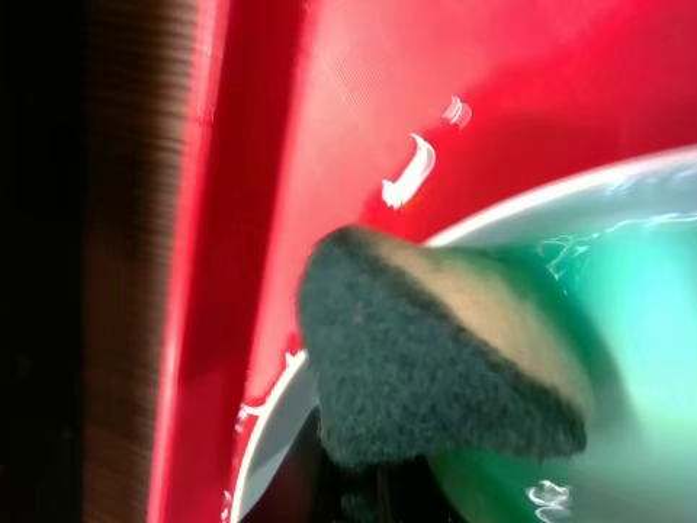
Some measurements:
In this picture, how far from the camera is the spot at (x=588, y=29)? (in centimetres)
about 7.9 centimetres
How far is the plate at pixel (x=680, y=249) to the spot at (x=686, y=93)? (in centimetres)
about 2.6 centimetres
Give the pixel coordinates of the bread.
I can't see the bread here.
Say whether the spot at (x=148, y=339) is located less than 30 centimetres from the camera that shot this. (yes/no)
yes
